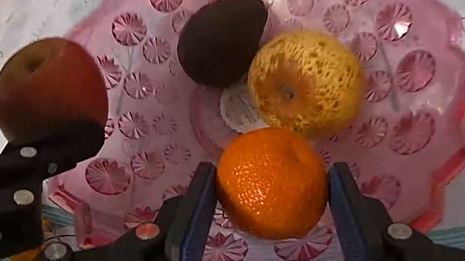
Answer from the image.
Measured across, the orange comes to 3.8 cm.
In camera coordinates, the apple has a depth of 11.7 cm.
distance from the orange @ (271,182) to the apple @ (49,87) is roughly 10.5 cm
